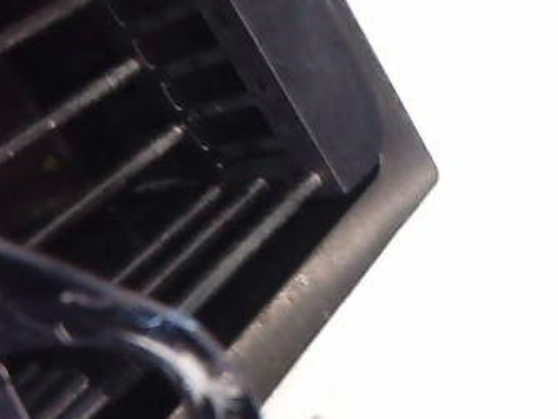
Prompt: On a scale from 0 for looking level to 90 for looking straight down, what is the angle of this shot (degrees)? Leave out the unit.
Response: 52

